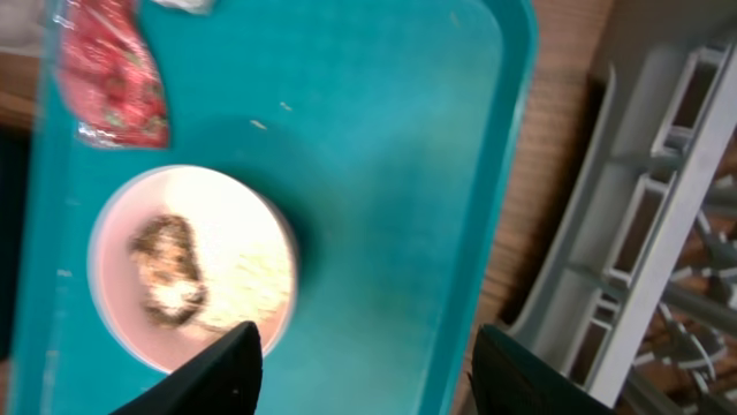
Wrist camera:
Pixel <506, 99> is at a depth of 21.8 cm.
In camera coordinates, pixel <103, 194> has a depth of 26.0 cm.
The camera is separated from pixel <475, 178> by 22.8 cm.
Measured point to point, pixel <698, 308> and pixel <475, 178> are 14.0 cm apart.
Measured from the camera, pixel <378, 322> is 24.4 cm away.
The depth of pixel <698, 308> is 20.4 cm.
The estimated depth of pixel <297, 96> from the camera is 23.7 cm.
